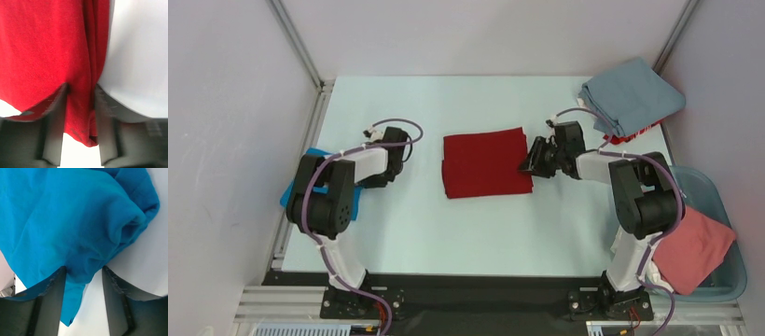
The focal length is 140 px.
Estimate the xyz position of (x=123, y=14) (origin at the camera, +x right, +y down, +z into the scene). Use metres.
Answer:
(0.037, -0.065, 0.127)

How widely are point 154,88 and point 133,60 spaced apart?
3.2 cm

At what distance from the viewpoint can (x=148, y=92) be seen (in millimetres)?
132

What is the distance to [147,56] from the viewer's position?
0.408 feet

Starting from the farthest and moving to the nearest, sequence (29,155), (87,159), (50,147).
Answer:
(87,159)
(50,147)
(29,155)

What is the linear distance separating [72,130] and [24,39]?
0.448 feet

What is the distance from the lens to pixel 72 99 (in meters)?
0.158

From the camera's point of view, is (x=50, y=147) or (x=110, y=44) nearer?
(x=50, y=147)

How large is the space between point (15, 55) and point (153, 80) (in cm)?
18.4

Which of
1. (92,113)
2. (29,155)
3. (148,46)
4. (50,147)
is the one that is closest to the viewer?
(29,155)

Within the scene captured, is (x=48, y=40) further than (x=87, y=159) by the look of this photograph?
No

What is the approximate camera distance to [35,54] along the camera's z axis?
17.7cm

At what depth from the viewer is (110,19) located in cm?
13.4

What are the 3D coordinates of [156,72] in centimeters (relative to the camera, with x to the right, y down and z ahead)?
(6.5, -1.0, 12.4)

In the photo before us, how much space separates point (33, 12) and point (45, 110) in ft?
0.424

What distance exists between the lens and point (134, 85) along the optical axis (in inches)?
5.41

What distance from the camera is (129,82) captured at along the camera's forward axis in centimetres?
14.0

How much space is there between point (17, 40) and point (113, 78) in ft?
0.456

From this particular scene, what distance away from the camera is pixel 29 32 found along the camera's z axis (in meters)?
0.170

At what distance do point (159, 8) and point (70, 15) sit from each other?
0.076m

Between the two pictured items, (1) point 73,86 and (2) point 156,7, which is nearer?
(2) point 156,7

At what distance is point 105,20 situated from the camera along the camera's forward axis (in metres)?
0.130

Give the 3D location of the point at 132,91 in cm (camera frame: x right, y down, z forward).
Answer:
(4.9, 0.7, 14.1)
